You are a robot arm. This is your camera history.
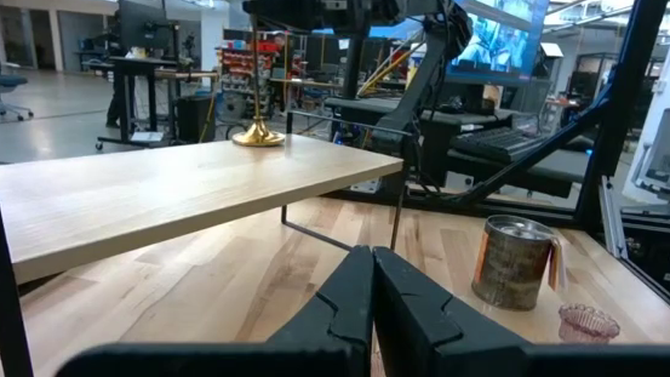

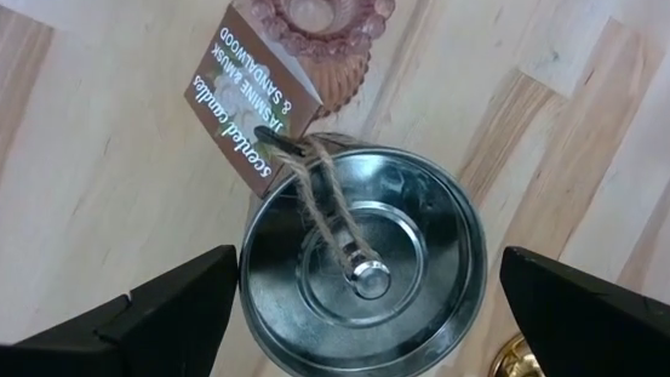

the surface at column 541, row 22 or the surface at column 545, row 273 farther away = The surface at column 541, row 22
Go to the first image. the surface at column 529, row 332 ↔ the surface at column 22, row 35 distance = 5.29 m
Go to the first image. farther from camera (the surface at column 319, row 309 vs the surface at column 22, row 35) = The surface at column 22, row 35
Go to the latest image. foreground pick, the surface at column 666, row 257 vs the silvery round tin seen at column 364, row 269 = The silvery round tin seen at column 364, row 269
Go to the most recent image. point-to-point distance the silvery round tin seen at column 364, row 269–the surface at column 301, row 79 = 0.05 m
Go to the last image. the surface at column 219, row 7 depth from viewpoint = 0.17 m
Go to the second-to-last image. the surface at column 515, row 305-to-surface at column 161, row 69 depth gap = 2.58 m
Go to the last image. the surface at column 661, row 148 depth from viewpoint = 0.23 m
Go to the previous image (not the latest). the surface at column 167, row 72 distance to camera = 3.06 m
